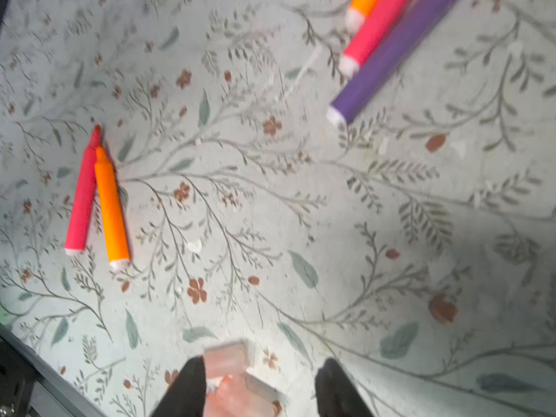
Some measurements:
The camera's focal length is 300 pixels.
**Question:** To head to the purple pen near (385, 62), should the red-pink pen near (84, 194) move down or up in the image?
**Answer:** Up

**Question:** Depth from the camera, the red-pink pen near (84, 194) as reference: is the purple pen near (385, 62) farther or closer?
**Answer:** Closer

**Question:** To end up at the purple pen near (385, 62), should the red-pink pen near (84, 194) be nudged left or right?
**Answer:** Right

